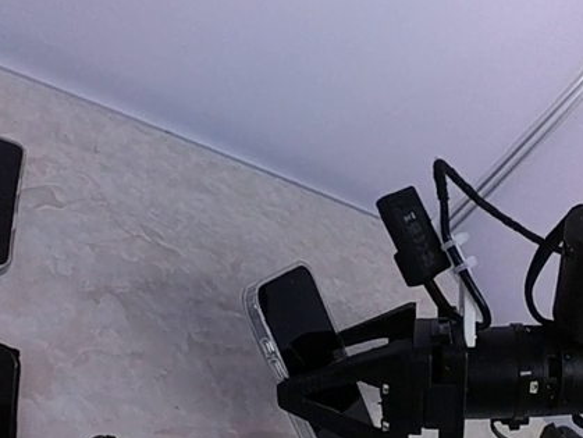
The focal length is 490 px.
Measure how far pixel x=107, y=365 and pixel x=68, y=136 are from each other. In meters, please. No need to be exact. 0.27 m
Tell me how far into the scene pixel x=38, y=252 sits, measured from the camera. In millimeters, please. 354 mm
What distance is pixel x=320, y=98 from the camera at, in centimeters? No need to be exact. 72 cm
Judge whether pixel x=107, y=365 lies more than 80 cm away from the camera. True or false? false
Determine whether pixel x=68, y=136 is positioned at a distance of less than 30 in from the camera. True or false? true
